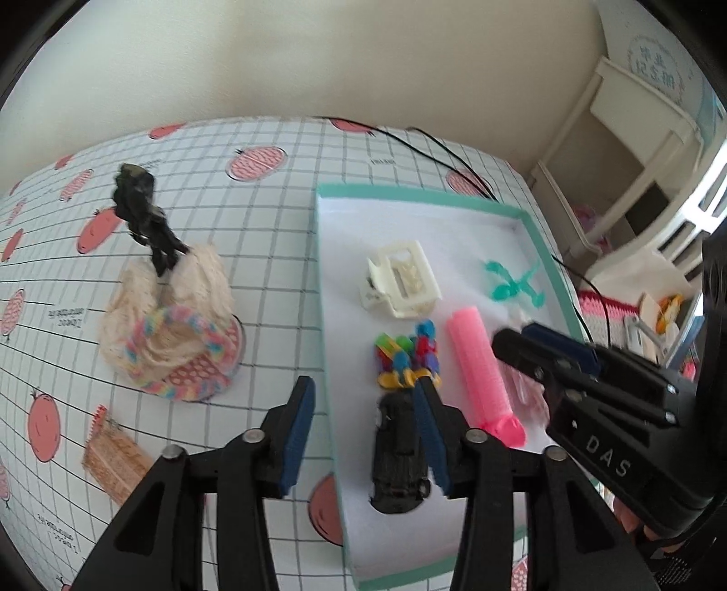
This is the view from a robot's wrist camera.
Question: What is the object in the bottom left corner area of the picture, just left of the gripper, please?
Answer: It appears to be a small brownish packet with a bit of red at its top end.

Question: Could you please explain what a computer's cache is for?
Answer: A cache keeps recently or frequently used data close at hand so that the computer can get to it more quickly.

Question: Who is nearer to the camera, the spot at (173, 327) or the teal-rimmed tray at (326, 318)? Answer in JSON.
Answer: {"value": "spot at (173, 327)"}

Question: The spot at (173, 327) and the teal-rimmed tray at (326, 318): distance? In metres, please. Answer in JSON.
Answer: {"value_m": 0.106}

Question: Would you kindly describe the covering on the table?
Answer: The table has a white covering with a dark grid of lines and red fruit-like shapes printed on it.

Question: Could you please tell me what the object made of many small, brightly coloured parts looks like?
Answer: It looks like a small cluster of knobbly plastic pieces in colours such as yellow, blue, red and green.

